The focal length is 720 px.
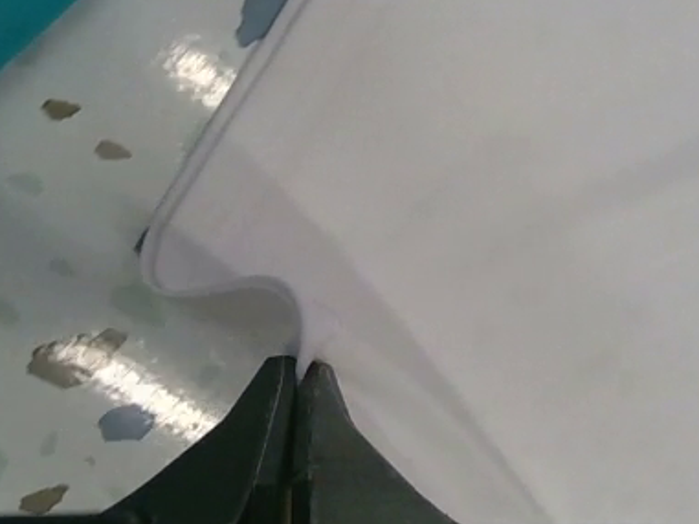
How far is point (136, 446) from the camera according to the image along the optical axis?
0.210 metres

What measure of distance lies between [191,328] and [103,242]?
0.036 meters

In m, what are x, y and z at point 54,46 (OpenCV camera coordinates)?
(-0.074, -0.054, 0.177)

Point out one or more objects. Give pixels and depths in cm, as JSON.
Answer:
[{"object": "cloth", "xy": [364, 323], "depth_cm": 23.0}]

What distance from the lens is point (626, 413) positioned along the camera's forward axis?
283 millimetres

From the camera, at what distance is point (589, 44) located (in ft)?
0.777

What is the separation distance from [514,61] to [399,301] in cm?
8.5

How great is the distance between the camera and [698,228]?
27.5 cm

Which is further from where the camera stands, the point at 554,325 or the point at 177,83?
the point at 554,325

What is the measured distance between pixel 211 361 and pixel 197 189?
52 mm

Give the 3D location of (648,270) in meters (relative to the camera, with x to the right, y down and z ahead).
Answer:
(0.112, 0.003, 0.270)

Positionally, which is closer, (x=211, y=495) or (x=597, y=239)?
(x=211, y=495)

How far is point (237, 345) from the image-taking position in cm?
21.4

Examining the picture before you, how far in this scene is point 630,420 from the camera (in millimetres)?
285

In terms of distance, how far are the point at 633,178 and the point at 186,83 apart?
161mm

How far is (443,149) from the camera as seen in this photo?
225 millimetres

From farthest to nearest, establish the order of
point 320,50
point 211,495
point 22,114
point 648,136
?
point 648,136
point 320,50
point 22,114
point 211,495

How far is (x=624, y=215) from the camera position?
0.851ft
